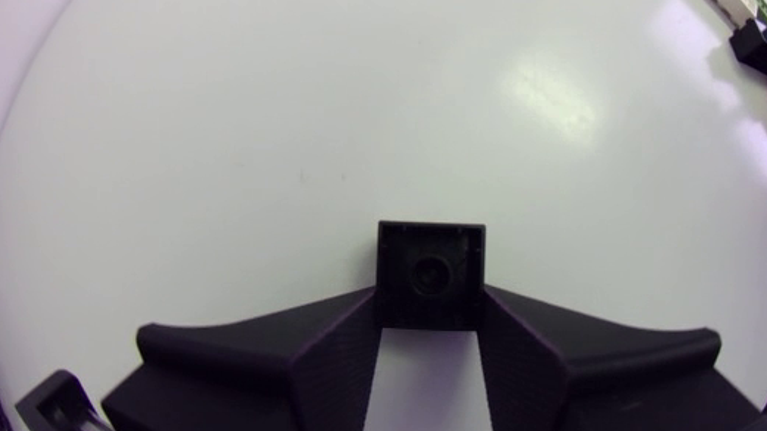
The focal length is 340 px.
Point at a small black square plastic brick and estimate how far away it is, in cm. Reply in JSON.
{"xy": [430, 256], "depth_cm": 10.0}
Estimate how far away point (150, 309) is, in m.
0.113
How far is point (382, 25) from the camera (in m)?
0.132
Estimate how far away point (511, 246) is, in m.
0.118
